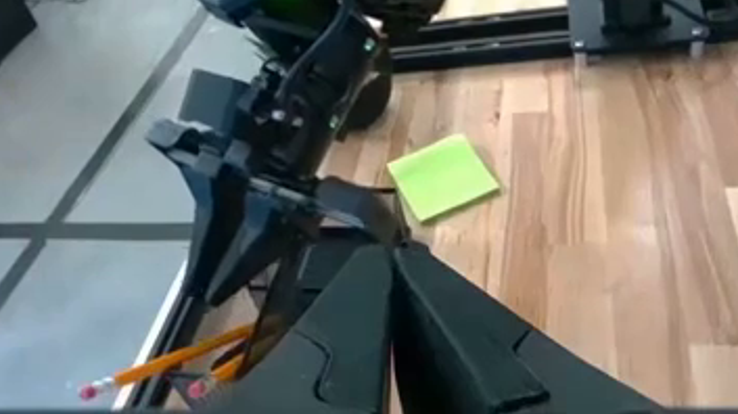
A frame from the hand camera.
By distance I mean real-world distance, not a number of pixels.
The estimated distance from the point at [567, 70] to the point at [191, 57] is 234 centimeters.
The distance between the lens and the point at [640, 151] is 58 centimeters.
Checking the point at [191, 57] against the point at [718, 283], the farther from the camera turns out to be the point at [191, 57].
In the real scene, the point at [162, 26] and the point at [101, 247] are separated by 145 centimeters, point to point.
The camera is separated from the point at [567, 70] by 69 centimeters.
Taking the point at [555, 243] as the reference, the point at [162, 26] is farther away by 254 centimeters.
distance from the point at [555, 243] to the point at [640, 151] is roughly 12 centimeters
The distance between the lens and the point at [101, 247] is 201 centimeters.
